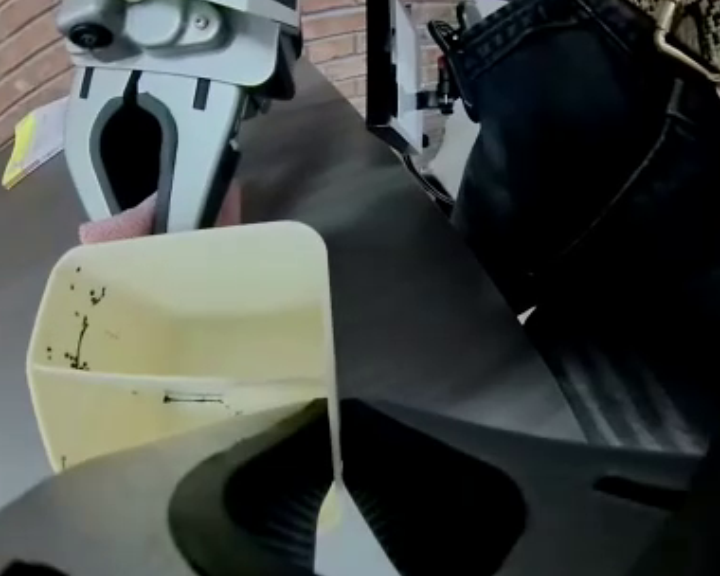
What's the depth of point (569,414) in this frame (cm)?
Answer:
About 17.5 cm from the camera.
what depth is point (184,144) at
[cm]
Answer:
About 9.8 cm.
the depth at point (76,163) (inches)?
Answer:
Estimated at 3.6 in.
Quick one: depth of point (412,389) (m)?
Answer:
0.179 m, roughly.
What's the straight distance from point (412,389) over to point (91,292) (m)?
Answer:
It's about 0.191 m.
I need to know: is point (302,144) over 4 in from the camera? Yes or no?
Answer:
yes
